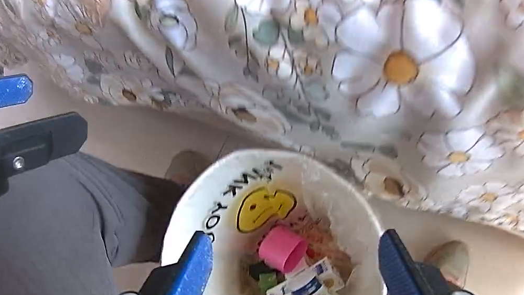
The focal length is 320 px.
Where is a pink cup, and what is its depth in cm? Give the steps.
Location: (281, 249)
Edges: (264, 237), (300, 261)
Span in the image = √((300 - 264)² + (261 - 237)²) = 43 px
Physical span ≈ 7.1 cm
Depth = focal length × physical span / span in the image = 320 × 7.1 / 43 = 52.8 cm
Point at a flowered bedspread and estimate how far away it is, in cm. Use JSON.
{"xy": [418, 2], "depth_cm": 14.0}
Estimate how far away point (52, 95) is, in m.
0.863
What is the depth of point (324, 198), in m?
0.386
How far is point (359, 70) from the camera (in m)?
0.180
